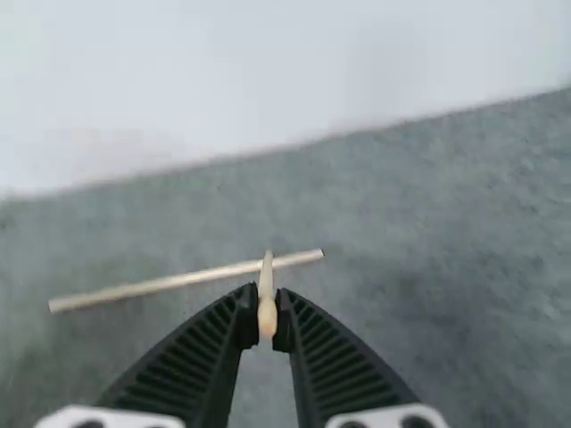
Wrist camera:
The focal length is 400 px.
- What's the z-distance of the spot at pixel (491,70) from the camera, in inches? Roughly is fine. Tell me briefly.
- From where the picture was taken, the spot at pixel (491,70) is about 13 inches away.
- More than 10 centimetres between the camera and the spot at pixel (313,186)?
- Yes
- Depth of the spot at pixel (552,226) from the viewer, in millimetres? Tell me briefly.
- The depth of the spot at pixel (552,226) is 259 millimetres.
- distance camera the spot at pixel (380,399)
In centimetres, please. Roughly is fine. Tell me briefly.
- From the lens, the spot at pixel (380,399) is about 8 centimetres away.
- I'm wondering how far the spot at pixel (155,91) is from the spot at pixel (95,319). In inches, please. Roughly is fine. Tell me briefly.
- The distance from the spot at pixel (95,319) to the spot at pixel (155,91) is 7 inches.
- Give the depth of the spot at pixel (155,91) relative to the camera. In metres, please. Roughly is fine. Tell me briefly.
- The distance between the lens and the spot at pixel (155,91) is 0.30 metres.
